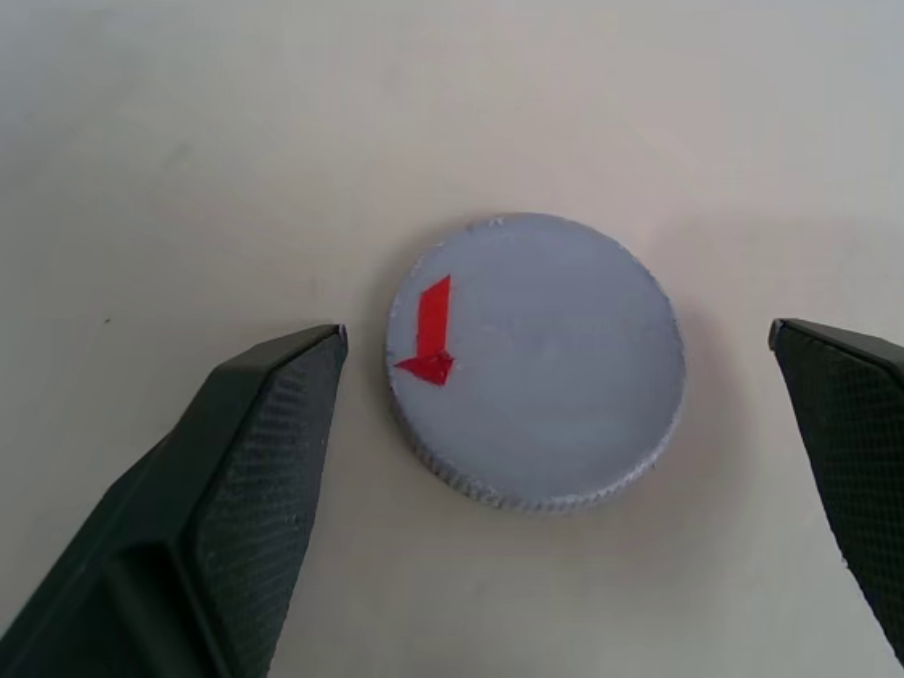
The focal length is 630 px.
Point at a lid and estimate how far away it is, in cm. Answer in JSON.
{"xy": [534, 362], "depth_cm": 9.4}
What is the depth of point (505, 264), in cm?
10.1
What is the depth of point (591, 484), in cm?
8.7
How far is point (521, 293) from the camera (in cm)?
9.9
